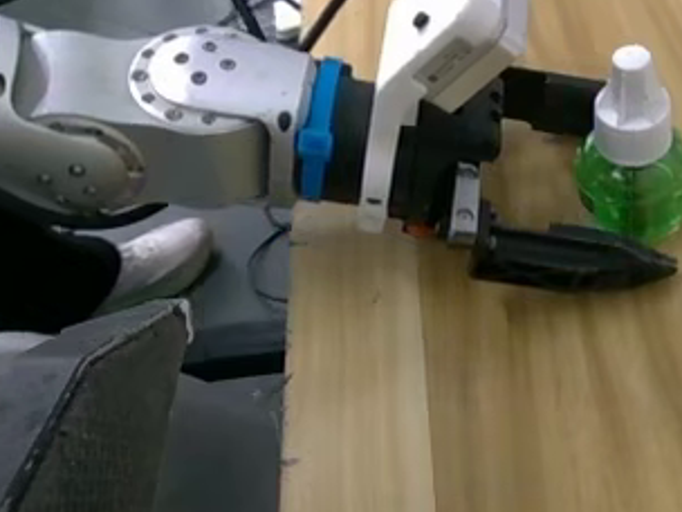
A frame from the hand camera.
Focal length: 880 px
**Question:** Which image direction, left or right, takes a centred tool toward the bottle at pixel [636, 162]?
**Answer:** right

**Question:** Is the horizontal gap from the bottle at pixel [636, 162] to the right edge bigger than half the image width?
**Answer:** no

